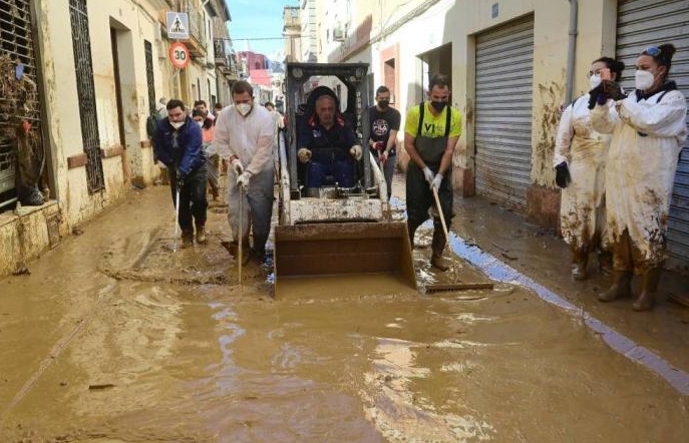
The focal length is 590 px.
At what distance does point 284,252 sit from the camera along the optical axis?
17.7ft

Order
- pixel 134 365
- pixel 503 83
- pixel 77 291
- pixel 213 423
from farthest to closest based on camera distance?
pixel 503 83, pixel 77 291, pixel 134 365, pixel 213 423

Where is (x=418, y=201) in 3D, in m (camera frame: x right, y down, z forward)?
(0.77, -0.20, 6.16)

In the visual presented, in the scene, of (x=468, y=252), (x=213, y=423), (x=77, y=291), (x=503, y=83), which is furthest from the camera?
(x=503, y=83)

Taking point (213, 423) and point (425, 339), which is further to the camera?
point (425, 339)

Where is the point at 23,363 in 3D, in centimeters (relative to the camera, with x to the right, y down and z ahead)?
(-210, 93, 388)

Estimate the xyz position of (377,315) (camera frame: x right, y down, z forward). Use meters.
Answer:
(0.26, 0.73, 4.63)

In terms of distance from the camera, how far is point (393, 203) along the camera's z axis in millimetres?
10191

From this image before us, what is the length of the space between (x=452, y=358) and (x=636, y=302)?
6.13 ft

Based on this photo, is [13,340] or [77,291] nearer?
[13,340]

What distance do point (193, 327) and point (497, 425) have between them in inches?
95.0

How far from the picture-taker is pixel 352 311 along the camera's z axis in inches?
186

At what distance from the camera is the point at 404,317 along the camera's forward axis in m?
4.59

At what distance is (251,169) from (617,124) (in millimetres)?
3404

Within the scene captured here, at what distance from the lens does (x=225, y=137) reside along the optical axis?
20.6ft

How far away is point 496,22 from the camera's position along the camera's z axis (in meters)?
9.08

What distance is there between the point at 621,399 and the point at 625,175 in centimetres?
204

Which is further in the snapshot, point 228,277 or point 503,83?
point 503,83

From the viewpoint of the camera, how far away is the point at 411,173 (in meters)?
6.10

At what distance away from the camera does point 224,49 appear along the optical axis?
3835cm

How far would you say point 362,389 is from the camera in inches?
135

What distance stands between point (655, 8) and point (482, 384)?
4487mm

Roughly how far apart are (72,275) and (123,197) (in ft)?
17.6
